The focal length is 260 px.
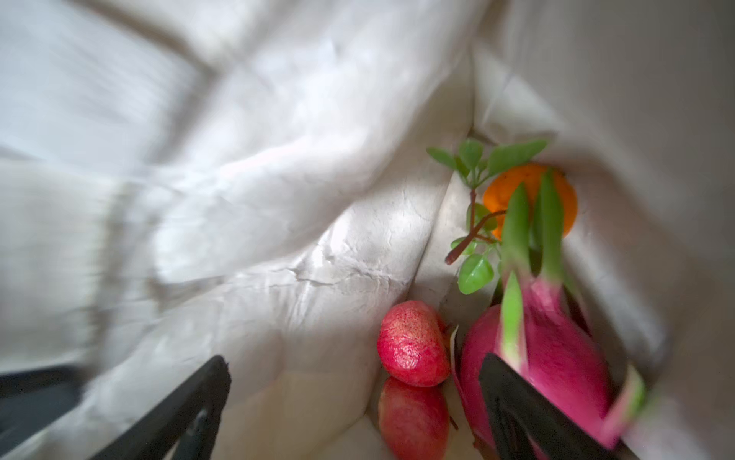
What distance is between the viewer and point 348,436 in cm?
23.5

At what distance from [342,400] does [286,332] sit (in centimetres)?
9.8

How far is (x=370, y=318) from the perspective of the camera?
0.760ft

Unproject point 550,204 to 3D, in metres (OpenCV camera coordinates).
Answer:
(0.120, -0.011, 0.158)

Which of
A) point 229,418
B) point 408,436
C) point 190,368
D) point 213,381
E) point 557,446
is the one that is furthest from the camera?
point 408,436

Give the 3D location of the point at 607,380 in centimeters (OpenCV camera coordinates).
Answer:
(13.8, 8.0, 14.0)

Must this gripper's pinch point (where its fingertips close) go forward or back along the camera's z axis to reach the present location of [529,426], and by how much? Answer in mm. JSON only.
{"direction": "back", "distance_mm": 22}

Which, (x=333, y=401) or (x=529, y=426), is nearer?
(x=529, y=426)

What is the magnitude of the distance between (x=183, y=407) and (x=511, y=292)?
0.534 ft

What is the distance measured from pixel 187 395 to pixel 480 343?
16.2cm

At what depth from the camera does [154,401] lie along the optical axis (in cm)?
12.8

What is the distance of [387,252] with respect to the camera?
0.726ft

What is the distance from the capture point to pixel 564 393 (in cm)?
13.9

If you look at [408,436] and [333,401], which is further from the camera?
[333,401]

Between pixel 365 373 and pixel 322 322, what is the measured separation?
0.079m

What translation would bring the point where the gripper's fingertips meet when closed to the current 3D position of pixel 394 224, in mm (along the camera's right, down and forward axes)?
(34, -50, 125)

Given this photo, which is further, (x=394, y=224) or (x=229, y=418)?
(x=394, y=224)

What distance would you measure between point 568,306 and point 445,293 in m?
0.092

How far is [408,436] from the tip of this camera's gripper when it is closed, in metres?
0.145

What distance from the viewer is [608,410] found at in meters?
0.134

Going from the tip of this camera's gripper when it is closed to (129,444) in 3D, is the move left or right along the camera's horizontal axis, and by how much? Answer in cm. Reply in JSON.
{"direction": "left", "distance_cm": 5.0}

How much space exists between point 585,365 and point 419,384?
104 mm

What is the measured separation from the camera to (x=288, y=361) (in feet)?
0.647

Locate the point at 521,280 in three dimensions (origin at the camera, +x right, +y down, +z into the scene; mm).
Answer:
(100, 32, 155)

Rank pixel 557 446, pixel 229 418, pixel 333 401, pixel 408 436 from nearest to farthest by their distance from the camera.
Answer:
pixel 557 446 → pixel 229 418 → pixel 408 436 → pixel 333 401

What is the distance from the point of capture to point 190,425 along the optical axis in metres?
0.074

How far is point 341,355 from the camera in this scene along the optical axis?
0.226m
